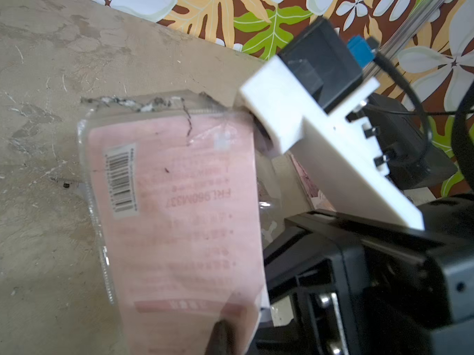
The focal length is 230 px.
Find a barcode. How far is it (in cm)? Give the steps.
Position in the image: (120, 155)
Endpoints: (120, 147), (122, 217)
Span in the image = √((122 - 120)² + (217 - 147)²) = 70 px
Actual span ≈ 2.4 cm
Distance from the camera = focal length · actual span / span in the image = 230 · 2.4 / 70 = 7.9 cm
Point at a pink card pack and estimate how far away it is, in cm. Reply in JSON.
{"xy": [167, 150], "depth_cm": 8.5}
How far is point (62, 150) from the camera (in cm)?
21.3
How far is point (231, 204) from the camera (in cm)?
8.5
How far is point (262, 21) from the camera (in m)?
0.51
